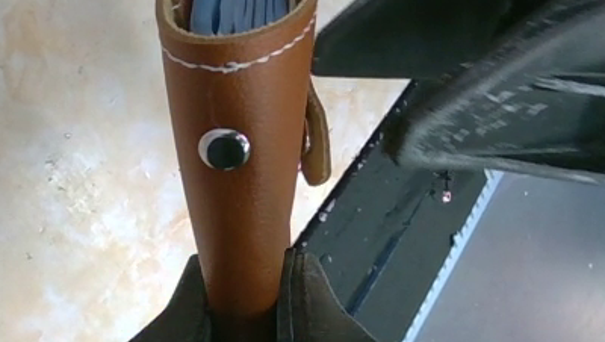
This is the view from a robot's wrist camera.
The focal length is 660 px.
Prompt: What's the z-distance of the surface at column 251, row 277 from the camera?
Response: 10 cm.

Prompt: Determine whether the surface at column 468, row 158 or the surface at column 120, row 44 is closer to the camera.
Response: The surface at column 468, row 158.

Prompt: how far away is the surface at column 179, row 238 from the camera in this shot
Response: 31 cm.

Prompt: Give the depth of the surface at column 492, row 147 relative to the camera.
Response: 16 cm.

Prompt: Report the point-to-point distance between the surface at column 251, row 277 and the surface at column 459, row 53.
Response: 13 cm.

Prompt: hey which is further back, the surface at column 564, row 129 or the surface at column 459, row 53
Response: The surface at column 459, row 53.

